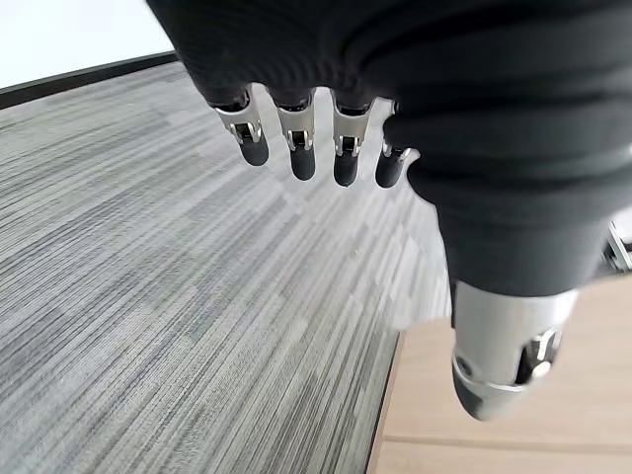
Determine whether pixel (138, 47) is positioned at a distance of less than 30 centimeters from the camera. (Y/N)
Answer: N
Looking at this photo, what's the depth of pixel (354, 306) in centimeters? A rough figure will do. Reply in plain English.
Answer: It's roughly 105 centimeters from the lens.
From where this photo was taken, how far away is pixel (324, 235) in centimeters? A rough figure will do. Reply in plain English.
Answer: Looks like 109 centimeters.
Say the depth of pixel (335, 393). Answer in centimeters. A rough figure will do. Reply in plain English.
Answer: I'd estimate 87 centimeters.
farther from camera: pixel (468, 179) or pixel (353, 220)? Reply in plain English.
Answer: That's pixel (353, 220).
